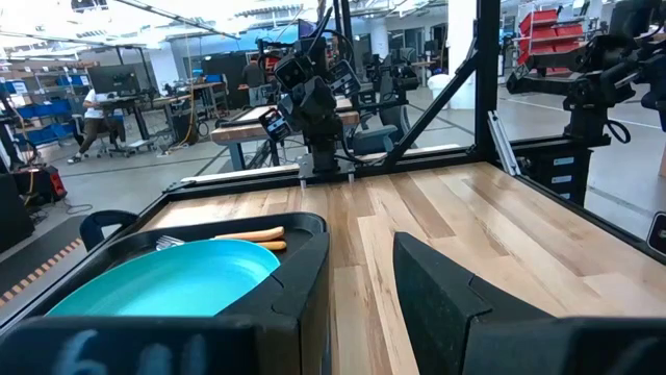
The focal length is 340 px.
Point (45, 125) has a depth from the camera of 4.70 m.
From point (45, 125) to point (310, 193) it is 5.76 m.
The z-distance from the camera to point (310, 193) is 0.71 m.
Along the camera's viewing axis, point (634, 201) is 2.30 m out.
